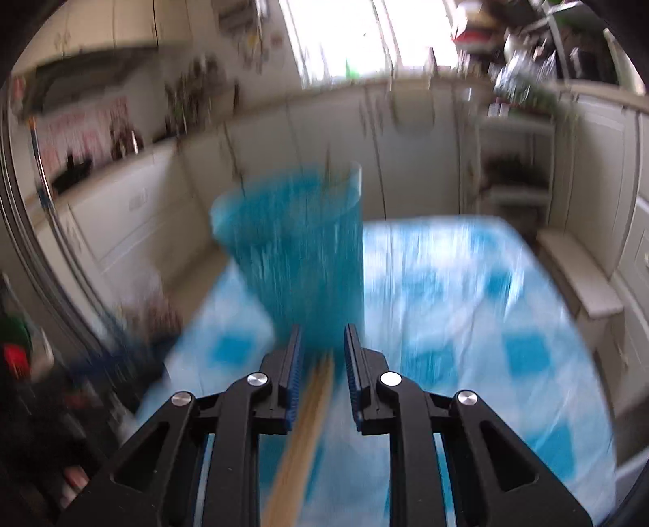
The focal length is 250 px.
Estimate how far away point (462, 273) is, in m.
0.320
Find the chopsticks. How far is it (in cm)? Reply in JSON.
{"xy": [308, 426], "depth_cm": 19.9}
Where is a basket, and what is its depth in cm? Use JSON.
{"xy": [300, 251], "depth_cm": 19.7}
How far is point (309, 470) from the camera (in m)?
0.164
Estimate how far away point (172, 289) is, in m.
1.218
